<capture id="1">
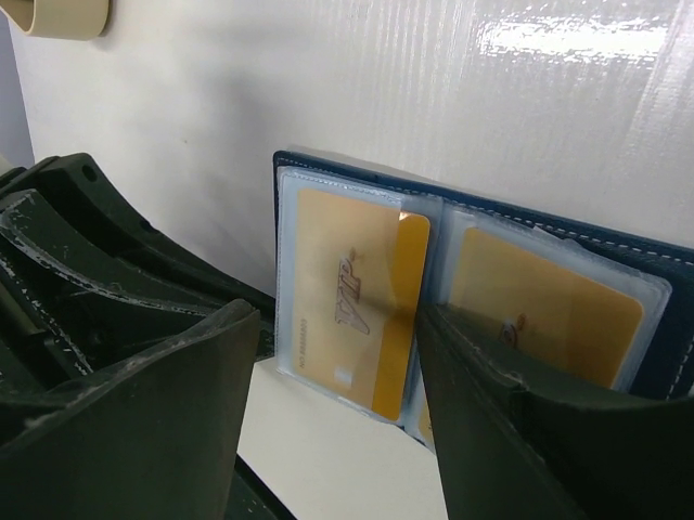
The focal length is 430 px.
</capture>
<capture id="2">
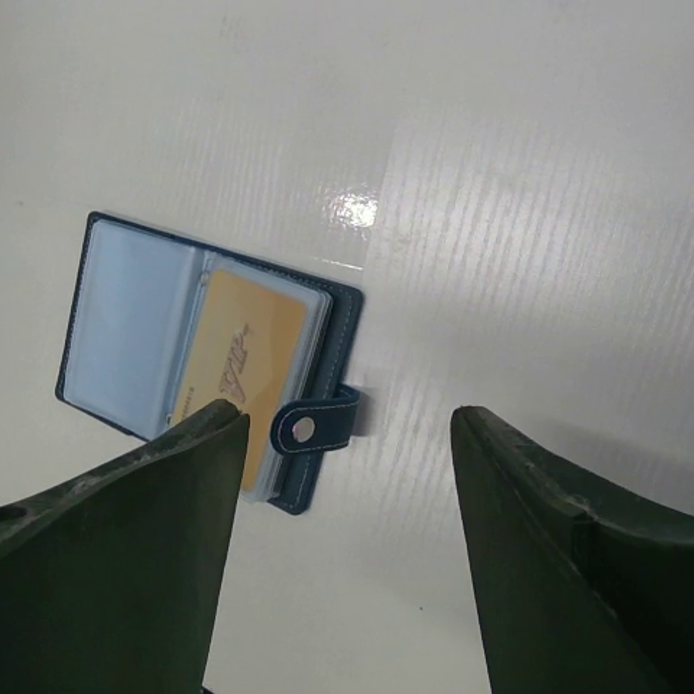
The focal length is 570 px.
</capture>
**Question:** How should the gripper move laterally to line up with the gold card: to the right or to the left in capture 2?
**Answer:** left

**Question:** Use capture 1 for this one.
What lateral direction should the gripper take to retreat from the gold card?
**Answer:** left

